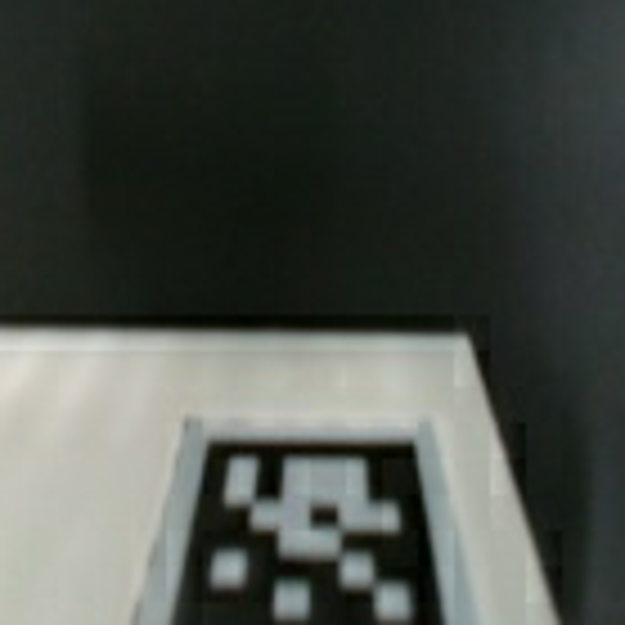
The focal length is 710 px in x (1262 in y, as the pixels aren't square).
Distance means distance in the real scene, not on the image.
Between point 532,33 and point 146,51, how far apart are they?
0.139 feet

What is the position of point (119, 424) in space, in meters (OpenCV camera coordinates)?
(-0.019, 0.006, 0.071)

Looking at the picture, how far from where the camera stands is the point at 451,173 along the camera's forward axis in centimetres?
8.0

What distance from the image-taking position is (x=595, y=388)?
0.278ft

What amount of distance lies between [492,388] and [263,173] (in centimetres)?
3.1

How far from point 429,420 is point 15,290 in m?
0.049

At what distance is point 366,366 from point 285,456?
0.015 metres

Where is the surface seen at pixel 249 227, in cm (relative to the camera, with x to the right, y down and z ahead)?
(-0.7, -0.6, 8.2)

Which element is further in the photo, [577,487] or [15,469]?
[577,487]

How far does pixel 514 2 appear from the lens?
7.7cm

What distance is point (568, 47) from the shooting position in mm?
78

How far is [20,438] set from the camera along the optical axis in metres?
0.069

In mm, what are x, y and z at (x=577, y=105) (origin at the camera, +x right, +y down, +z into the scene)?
(29, -13, 79)

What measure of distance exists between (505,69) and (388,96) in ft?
0.042

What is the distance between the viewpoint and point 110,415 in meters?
0.072

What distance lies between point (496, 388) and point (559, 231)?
0.013m

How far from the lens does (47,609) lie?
5.3cm

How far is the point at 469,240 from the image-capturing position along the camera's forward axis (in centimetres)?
8.2

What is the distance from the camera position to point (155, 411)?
0.072m

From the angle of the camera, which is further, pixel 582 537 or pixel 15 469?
pixel 582 537
